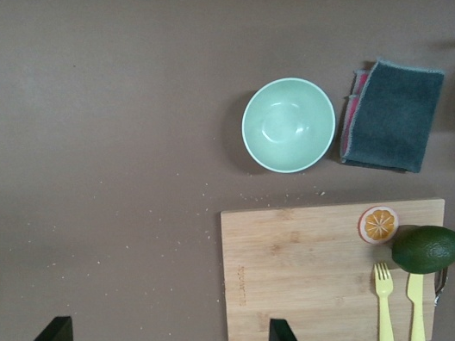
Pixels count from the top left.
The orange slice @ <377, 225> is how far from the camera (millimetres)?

490 millimetres

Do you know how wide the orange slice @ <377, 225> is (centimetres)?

6.2 centimetres

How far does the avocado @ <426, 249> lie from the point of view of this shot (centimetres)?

44.3 centimetres

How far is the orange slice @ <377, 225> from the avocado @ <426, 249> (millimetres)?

70 millimetres

